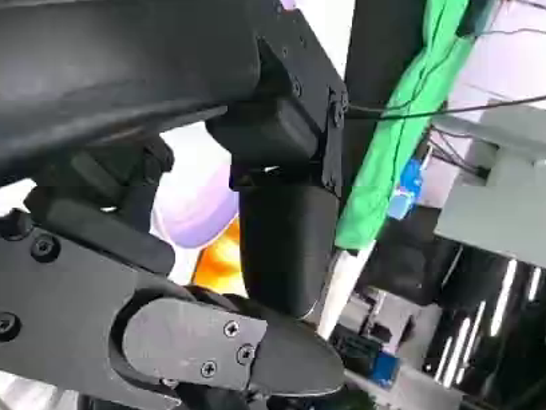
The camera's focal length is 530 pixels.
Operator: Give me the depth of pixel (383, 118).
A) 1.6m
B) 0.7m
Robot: B
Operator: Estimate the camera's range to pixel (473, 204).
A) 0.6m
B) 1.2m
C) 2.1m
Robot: B
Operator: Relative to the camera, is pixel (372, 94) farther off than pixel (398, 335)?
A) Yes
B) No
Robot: B
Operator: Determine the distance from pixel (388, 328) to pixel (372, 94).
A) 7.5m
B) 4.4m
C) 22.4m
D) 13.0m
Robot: B
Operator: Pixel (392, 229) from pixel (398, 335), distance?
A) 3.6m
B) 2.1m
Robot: A
